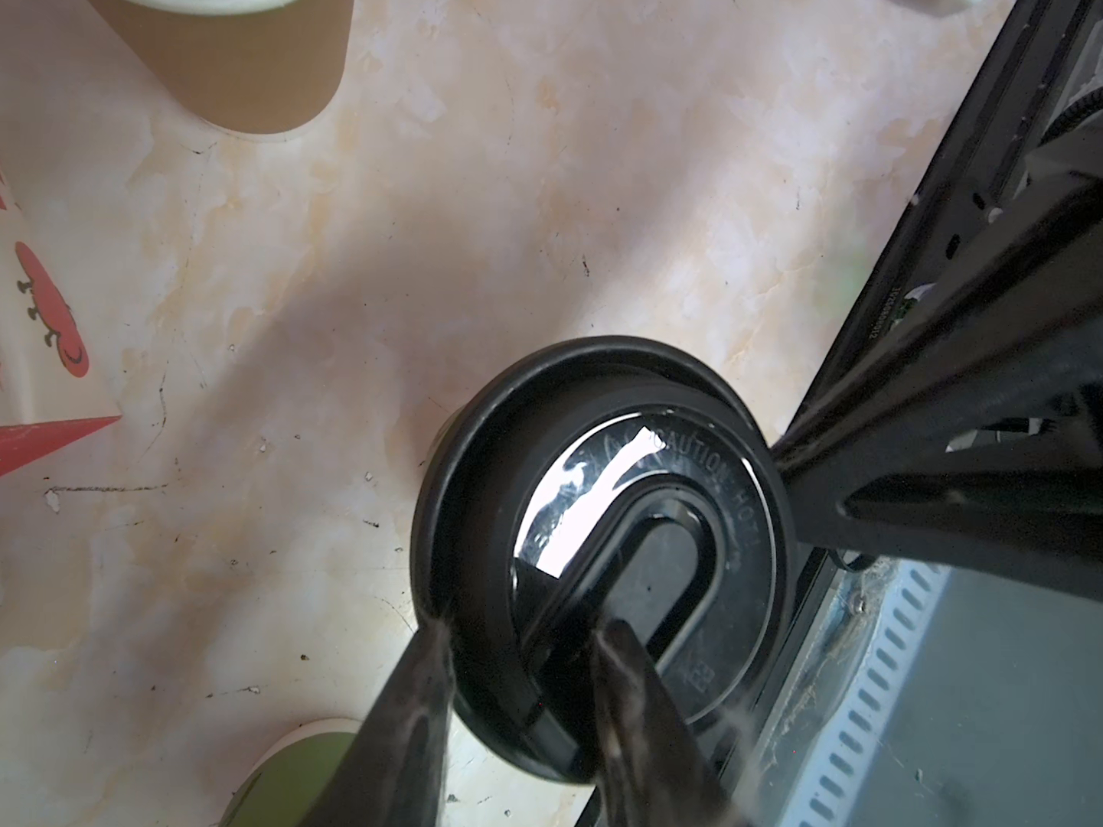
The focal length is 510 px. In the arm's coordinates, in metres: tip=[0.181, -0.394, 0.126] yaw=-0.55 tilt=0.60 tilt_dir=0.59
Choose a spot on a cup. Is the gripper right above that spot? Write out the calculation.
Cup: at (246, 52)
Going straight down, the gripper lands at: (513, 660)
Error right in the picture ≈ -0.057 m
Error up in the picture ≈ 0.127 m
Picture right, in the arm's axes = (cos(yaw), sin(yaw)) = (cos(-0.55), sin(-0.55)) = (0.853, -0.523)
Picture up, in the arm's axes = (-sin(yaw), cos(yaw)) = (0.523, 0.853)
Move = error right * picture right + error up * picture up = -0.057 * (0.853, -0.523) + 0.127 * (0.523, 0.853) = (0.018, 0.138) m
New position = tip + move = (0.181, -0.394) + (0.018, 0.138) = (0.199, -0.256) m
Distance to move = sqrt(0.018^2 + 0.138^2) = 0.139 m
Lined up (within 0.02 m)? 0.139 >= 0.02, so no
